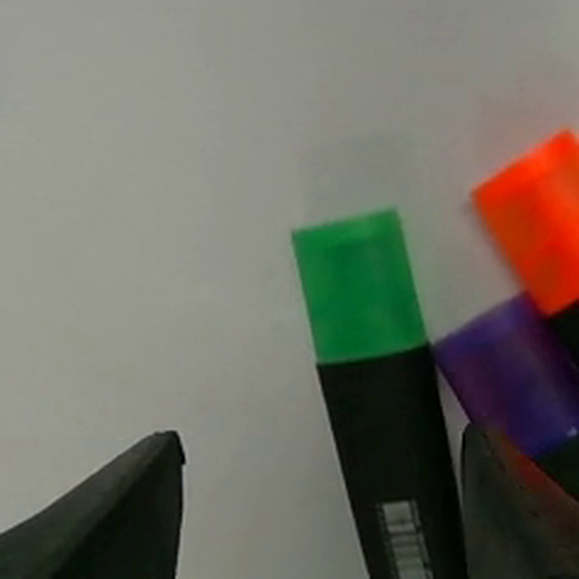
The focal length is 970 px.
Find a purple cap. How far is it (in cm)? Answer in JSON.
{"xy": [514, 380], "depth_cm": 20.8}
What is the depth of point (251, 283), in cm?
24.0
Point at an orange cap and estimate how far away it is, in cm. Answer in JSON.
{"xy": [563, 232], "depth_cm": 20.1}
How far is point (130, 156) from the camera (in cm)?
24.5
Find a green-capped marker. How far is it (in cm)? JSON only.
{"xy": [353, 259], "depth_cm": 21.7}
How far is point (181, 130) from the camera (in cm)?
24.0
